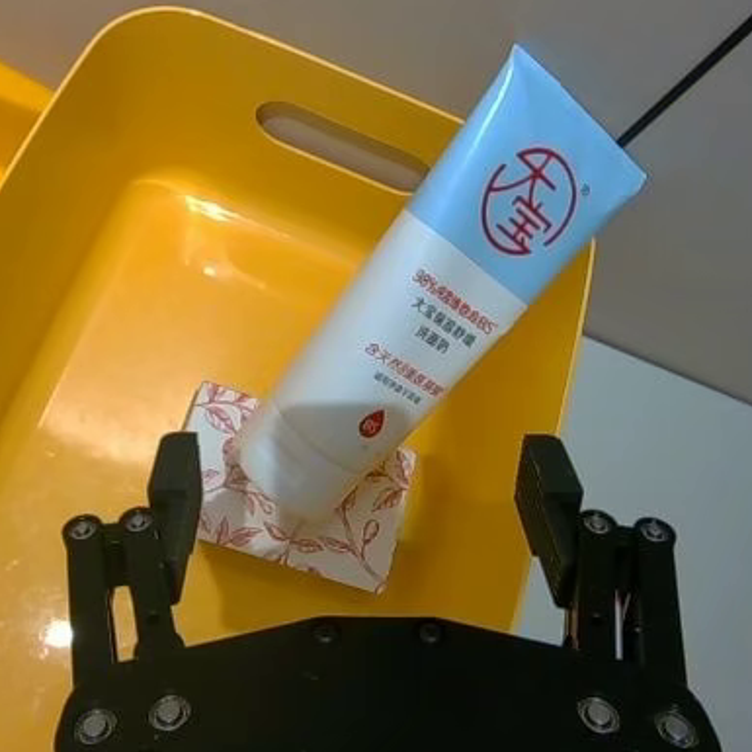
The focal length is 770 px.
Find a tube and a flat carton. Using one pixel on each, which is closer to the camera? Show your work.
Tube: at (448, 327), depth ≈ 23.1 cm
Flat carton: at (301, 510), depth ≈ 28.7 cm
Comparison: 23.1 < 28.7
Closer: tube
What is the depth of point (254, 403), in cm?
32.2
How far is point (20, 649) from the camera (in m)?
0.31
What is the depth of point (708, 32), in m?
0.22
